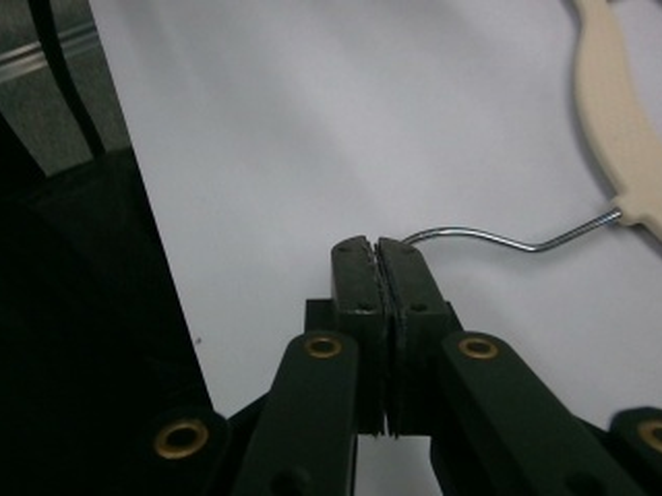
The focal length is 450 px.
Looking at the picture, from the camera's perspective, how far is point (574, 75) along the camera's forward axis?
146mm

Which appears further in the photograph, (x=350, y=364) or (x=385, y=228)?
(x=385, y=228)

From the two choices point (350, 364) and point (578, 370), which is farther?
point (578, 370)

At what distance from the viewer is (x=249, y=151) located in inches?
5.67

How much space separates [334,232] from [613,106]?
9.6 cm

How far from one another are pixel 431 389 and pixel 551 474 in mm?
28

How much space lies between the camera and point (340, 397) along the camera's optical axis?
5.7cm

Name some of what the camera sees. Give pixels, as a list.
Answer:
- wire hook [485, 236]

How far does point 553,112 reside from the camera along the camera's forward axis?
14.1cm

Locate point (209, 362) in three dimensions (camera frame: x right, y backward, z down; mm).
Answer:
(-31, -116, 30)

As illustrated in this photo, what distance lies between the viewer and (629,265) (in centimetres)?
11.8

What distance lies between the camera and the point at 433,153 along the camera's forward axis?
0.453 ft

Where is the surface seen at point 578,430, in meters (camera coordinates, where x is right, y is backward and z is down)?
(0.029, -0.052, 0.021)

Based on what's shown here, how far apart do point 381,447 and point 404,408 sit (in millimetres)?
28

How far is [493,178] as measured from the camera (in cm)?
13.2

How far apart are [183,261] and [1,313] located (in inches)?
3.76

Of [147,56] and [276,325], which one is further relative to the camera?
[147,56]

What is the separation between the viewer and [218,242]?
13.1cm
